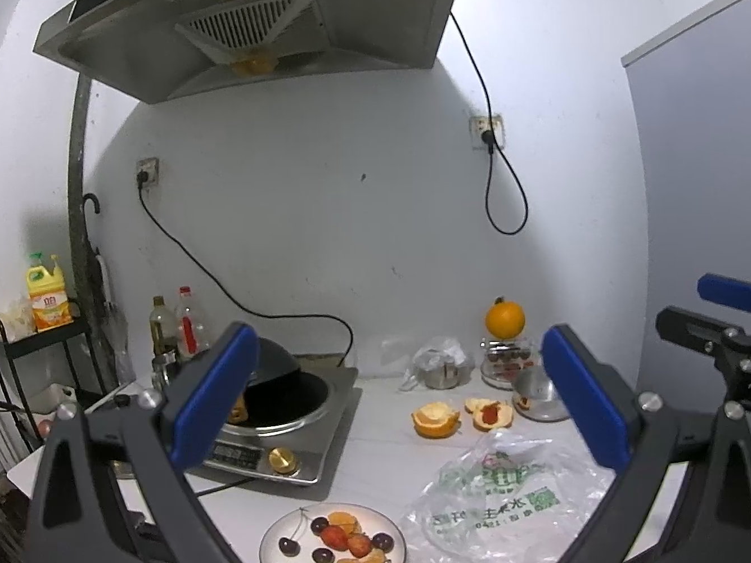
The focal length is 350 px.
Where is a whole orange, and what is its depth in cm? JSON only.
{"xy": [504, 320], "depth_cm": 73.8}
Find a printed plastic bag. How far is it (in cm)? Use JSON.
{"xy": [500, 513], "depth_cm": 35.4}
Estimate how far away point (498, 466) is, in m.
0.447
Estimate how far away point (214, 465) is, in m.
0.399
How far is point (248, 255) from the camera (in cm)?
86.8
